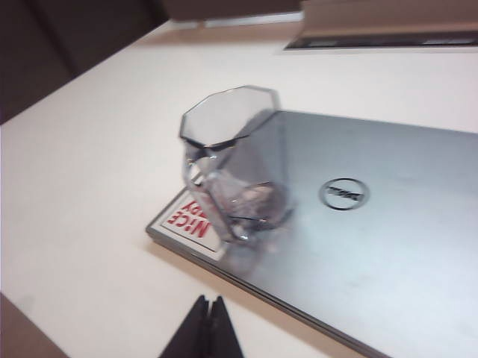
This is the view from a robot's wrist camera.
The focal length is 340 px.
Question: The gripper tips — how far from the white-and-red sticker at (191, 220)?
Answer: 23.8 cm

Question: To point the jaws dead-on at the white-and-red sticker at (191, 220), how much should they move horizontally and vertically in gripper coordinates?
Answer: 4.5 cm to the left, 12.6 cm down

